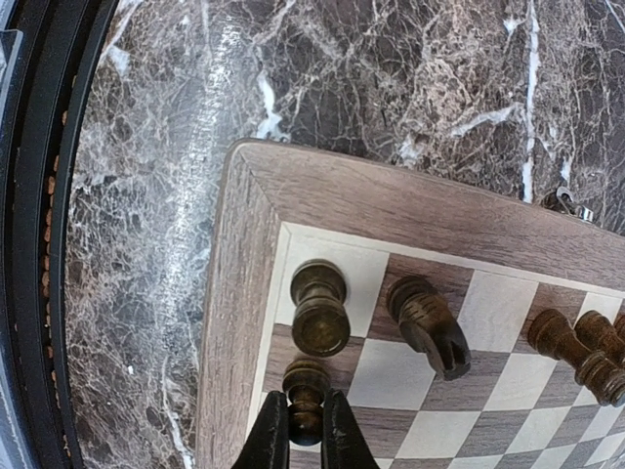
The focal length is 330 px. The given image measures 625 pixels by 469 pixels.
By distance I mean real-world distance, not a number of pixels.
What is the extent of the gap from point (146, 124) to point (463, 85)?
129mm

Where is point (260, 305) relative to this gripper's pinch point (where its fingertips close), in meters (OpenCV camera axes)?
(-0.014, -0.030, 0.010)

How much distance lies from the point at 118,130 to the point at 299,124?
0.249 feet

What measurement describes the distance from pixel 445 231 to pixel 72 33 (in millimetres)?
178

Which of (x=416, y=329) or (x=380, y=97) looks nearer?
(x=416, y=329)

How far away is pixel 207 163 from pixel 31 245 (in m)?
0.11

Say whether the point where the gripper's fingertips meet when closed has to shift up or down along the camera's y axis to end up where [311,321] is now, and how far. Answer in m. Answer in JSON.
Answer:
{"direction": "up", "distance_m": 0.033}

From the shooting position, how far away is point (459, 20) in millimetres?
110

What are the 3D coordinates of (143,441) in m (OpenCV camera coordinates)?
(-0.092, 0.118, 0.152)

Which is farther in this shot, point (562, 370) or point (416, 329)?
point (562, 370)

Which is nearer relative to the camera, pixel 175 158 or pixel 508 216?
pixel 508 216

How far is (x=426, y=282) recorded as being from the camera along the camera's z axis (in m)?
0.10

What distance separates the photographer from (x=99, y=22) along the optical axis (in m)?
0.11

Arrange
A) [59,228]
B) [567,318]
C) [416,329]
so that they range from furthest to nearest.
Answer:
[59,228] → [567,318] → [416,329]

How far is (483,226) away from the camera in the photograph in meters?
0.10

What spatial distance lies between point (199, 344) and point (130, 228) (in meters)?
0.06

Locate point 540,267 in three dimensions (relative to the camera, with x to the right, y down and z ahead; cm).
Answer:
(8.6, 1.1, 10.0)

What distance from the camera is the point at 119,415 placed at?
149 mm

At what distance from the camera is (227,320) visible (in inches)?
4.15

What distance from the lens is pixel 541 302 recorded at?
10.3 cm

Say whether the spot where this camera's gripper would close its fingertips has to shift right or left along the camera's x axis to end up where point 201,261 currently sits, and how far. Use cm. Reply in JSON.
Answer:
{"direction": "left", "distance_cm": 4.2}

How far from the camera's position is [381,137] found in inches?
4.76

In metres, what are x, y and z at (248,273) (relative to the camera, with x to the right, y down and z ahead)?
(-0.017, 0.012, 0.102)

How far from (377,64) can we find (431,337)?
10.0 centimetres

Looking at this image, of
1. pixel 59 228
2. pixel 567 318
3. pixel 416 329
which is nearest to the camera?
pixel 416 329

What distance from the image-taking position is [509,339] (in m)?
0.11

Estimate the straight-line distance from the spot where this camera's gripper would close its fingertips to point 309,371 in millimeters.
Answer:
11
